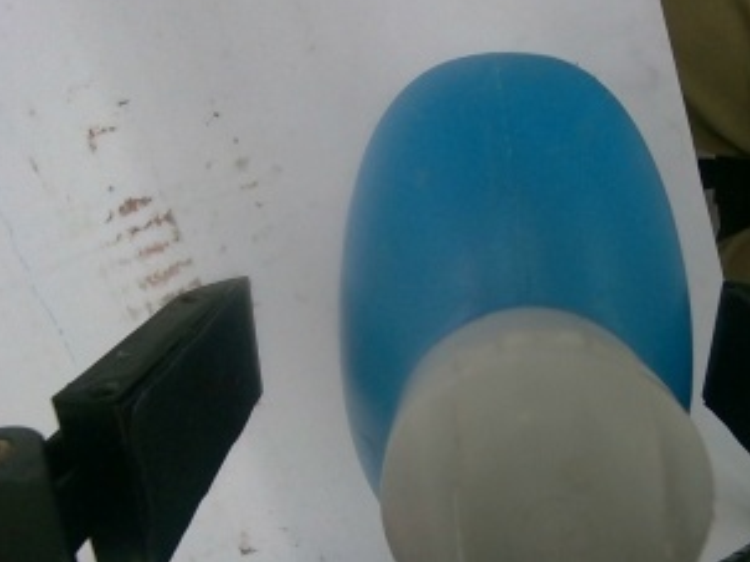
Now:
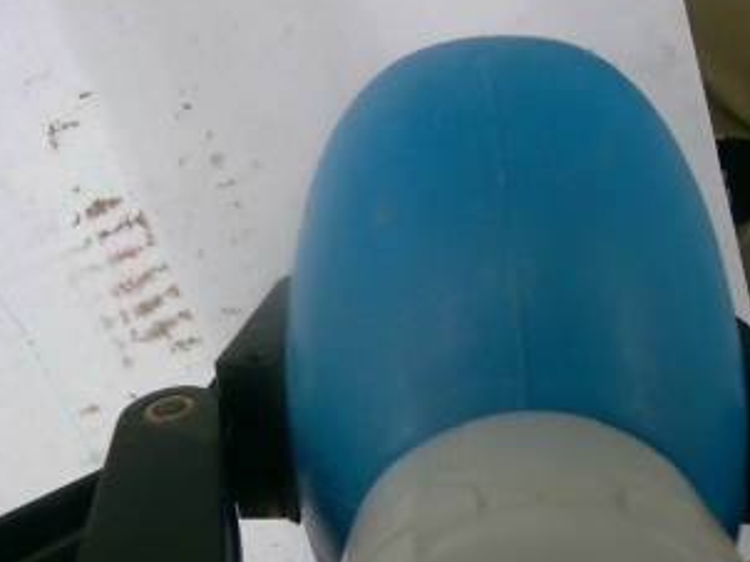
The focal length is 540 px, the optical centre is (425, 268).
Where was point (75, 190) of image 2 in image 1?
[110, 189]
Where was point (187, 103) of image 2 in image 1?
[216, 111]
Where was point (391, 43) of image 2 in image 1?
[403, 61]
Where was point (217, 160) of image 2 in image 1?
[241, 164]
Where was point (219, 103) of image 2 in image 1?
[246, 112]
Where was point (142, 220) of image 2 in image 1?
[170, 217]
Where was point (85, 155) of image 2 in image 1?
[120, 157]
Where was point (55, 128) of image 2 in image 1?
[94, 132]
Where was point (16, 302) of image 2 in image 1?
[49, 293]
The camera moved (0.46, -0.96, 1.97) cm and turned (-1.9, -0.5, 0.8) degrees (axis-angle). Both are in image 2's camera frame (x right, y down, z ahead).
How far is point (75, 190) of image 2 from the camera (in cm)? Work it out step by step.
Same point in image 1: (110, 189)
Lens distortion: small
Without the rotation = (110, 189) rotated by (1.9, 0.5, -0.8) degrees = (113, 175)
Parallax in x = 113 - 75 = 38 px
Pixels from centre = 113 - 425 = -312 px
Depth = (focal length * move right - pixels from centre * move ahead) / parallax = (540 * 0.46 - (-312) * 1.97) / 38 = (248.4 - (-614.64)) / 38 = 863.04 / 38 = 22.7 cm
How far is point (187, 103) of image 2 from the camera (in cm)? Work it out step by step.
Same point in image 1: (216, 111)
Lens distortion: small
Without the rotation = (216, 111) rotated by (1.9, 0.5, -0.8) degrees = (217, 95)
Parallax in x = 217 - 187 = 30 px
Pixels from centre = 217 - 425 = -208 px
Depth = (focal length * move right - pixels from centre * move ahead) / parallax = (540 * 0.46 - (-208) * 1.97) / 30 = (248.4 - (-409.76)) / 30 = 658.16 / 30 = 21.9 cm
